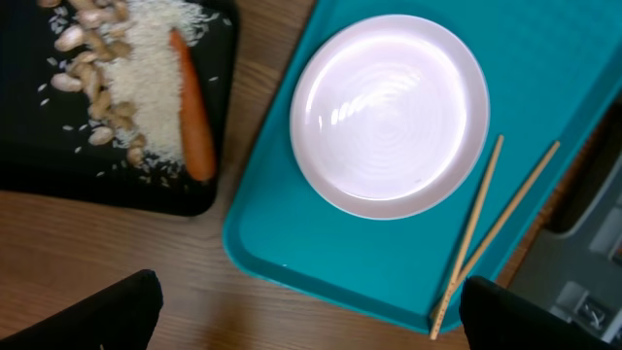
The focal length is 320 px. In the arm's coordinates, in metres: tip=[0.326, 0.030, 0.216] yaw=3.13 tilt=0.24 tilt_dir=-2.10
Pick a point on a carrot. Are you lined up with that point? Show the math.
Carrot: pixel (199, 154)
Spot straight below the gripper: (283, 155)
Gap right in the image ≈ -0.073 m
Gap up in the image ≈ 0.007 m
Image right, in the arm's axes = (cos(yaw), sin(yaw)) = (cos(3.13), sin(3.13)) = (-1.000, 0.012)
Image up, in the arm's axes = (-sin(yaw), cos(yaw)) = (-0.012, -1.000)
Move = gap right × image right + gap up × image up = -0.073 × (-1.000, 0.012) + 0.007 × (-0.012, -1.000) = (0.073, -0.008) m
New position = tip + move = (0.326, 0.030) + (0.073, -0.008) = (0.399, 0.022) m
Length of the move = √(0.073² + (-0.008)²) = 0.073 m
Lined up (within 0.02 m)? 0.073 ≥ 0.02, so no
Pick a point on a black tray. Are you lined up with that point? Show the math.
Black tray: pixel (49, 170)
Spot straight below the gripper: (283, 155)
Gap right in the image ≈ -0.214 m
Gap up in the image ≈ -0.011 m
Image right, in the arm's axes = (cos(yaw), sin(yaw)) = (cos(3.13), sin(3.13)) = (-1.000, 0.012)
Image up, in the arm's axes = (-sin(yaw), cos(yaw)) = (-0.012, -1.000)
Move = gap right × image right + gap up × image up = -0.214 × (-1.000, 0.012) + (-0.011) × (-0.012, -1.000) = (0.214, 0.008) m
New position = tip + move = (0.326, 0.030) + (0.214, 0.008) = (0.540, 0.038) m
Length of the move = √(0.214² + 0.008²) = 0.214 m
Lined up (within 0.02 m)? 0.214 ≥ 0.02, so no
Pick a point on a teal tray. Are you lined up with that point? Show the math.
Teal tray: pixel (372, 265)
Spot straight below the gripper: (283, 155)
Gap right in the image ≈ 0.097 m
Gap up in the image ≈ -0.126 m
Image right, in the arm's axes = (cos(yaw), sin(yaw)) = (cos(3.13), sin(3.13)) = (-1.000, 0.012)
Image up, in the arm's axes = (-sin(yaw), cos(yaw)) = (-0.012, -1.000)
Move = gap right × image right + gap up × image up = 0.097 × (-1.000, 0.012) + (-0.126) × (-0.012, -1.000) = (-0.095, 0.127) m
New position = tip + move = (0.326, 0.030) + (-0.095, 0.127) = (0.231, 0.157) m
Length of the move = √((-0.095)² + 0.127²) = 0.159 m
Lined up (within 0.02 m)? 0.159 ≥ 0.02, so no
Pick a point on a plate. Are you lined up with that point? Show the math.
Plate: pixel (390, 116)
Spot straight below the gripper: (283, 155)
Gap right in the image ≈ 0.103 m
Gap up in the image ≈ 0.038 m
Image right, in the arm's axes = (cos(yaw), sin(yaw)) = (cos(3.13), sin(3.13)) = (-1.000, 0.012)
Image up, in the arm's axes = (-sin(yaw), cos(yaw)) = (-0.012, -1.000)
Move = gap right × image right + gap up × image up = 0.103 × (-1.000, 0.012) + 0.038 × (-0.012, -1.000) = (-0.103, -0.037) m
New position = tip + move = (0.326, 0.030) + (-0.103, -0.037) = (0.223, -0.007) m
Length of the move = √((-0.103)² + (-0.037)²) = 0.109 m
Lined up (within 0.02 m)? 0.109 ≥ 0.02, so no
